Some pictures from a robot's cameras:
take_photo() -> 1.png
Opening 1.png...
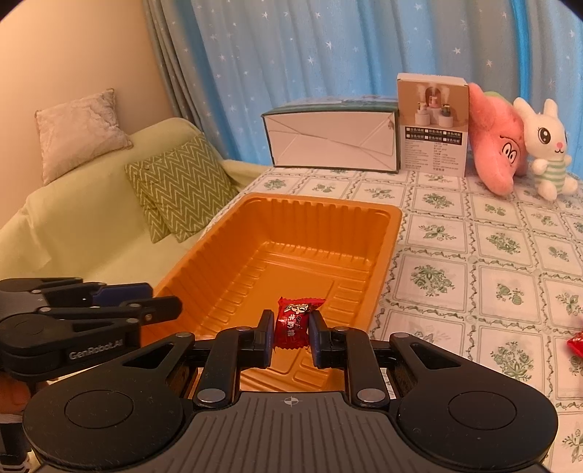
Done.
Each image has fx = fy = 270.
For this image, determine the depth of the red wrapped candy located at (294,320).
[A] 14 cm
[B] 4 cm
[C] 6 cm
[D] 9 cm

A

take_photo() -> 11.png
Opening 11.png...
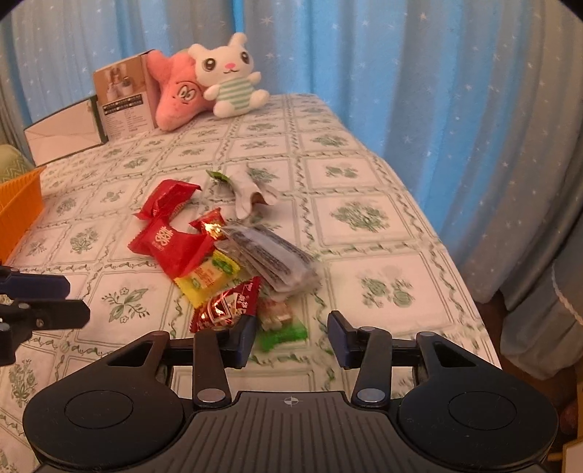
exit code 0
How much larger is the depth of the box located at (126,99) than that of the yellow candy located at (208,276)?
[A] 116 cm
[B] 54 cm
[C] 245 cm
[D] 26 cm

D

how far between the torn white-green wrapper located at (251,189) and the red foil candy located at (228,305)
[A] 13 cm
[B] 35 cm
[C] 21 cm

A

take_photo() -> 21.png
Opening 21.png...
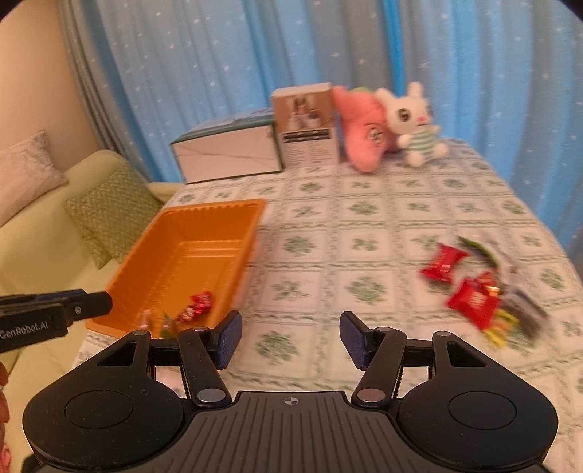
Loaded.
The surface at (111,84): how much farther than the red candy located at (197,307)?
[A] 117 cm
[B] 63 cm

B

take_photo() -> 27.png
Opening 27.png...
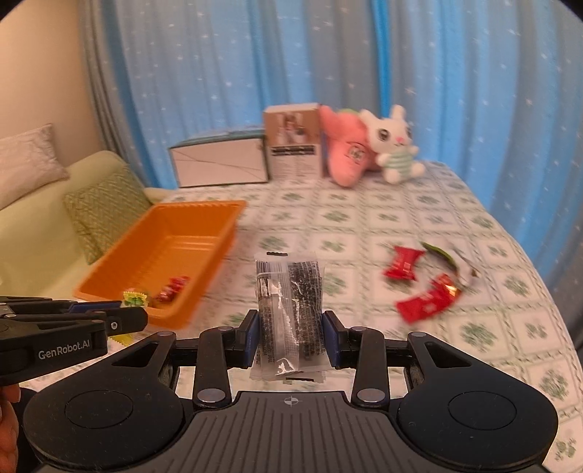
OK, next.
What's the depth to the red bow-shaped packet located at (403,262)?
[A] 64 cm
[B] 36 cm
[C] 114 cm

B

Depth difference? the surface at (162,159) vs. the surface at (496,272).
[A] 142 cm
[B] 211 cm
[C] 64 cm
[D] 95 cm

D

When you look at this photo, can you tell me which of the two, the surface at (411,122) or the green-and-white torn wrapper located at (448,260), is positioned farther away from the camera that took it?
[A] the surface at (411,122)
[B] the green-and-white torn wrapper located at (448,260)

A

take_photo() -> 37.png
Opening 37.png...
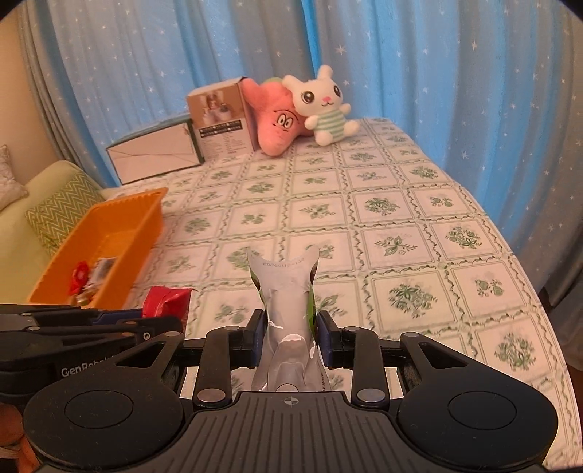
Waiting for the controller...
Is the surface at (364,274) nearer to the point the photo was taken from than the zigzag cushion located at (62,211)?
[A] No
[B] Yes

B

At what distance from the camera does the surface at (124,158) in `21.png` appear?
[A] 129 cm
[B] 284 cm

A

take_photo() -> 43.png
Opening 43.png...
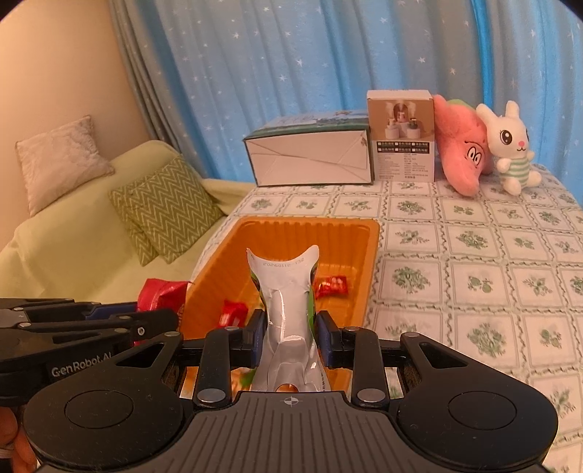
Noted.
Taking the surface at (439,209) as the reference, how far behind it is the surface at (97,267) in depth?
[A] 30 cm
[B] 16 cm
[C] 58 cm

C

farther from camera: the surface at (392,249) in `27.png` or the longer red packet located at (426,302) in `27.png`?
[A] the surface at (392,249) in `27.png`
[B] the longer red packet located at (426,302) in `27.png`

A

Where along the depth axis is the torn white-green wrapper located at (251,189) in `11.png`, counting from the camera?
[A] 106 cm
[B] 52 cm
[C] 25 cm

C

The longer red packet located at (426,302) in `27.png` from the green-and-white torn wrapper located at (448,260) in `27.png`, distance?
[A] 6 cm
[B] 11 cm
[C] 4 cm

B

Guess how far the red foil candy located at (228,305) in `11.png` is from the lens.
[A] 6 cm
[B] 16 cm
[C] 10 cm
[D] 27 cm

B

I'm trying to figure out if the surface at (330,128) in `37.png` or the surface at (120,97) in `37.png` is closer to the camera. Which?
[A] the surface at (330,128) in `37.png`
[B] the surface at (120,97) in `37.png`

A

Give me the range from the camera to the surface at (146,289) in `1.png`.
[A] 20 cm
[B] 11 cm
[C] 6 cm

A

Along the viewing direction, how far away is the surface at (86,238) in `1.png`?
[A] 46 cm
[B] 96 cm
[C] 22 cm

B

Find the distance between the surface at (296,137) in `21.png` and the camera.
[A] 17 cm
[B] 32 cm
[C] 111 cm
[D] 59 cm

D

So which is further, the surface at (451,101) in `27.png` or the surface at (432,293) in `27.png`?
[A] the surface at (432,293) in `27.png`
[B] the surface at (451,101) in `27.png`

B

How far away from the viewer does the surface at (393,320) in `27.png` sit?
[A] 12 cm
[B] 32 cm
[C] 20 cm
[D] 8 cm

B

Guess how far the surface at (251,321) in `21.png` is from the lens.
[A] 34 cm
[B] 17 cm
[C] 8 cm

A

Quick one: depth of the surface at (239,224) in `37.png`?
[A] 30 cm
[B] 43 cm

B

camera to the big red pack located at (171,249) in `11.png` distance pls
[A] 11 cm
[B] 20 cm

B

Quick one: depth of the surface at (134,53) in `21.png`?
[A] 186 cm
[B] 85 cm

B

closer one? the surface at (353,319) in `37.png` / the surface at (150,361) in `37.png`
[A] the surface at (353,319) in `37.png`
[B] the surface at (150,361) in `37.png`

B

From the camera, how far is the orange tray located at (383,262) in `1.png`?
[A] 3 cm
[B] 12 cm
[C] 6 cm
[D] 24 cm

D

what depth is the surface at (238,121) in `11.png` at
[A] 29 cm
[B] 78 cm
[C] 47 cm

C

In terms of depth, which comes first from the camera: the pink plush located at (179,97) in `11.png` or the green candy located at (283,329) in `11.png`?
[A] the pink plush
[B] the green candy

B

